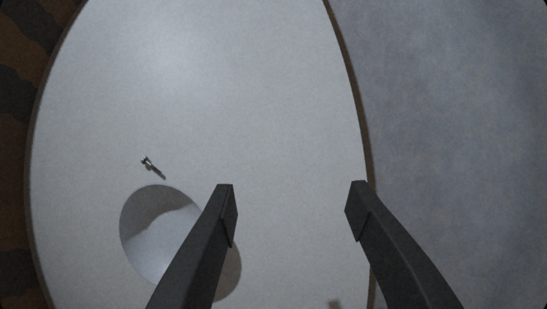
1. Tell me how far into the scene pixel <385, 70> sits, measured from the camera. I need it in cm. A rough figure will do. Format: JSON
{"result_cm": 44}
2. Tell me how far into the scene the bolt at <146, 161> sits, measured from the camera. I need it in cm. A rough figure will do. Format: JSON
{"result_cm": 27}
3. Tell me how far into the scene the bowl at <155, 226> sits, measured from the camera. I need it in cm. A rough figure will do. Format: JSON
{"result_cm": 26}
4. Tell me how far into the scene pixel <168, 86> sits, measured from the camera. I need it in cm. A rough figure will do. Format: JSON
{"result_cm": 30}
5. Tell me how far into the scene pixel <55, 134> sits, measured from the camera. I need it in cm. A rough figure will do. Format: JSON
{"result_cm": 26}
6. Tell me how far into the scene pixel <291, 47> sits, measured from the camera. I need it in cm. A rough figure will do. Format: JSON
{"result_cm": 33}
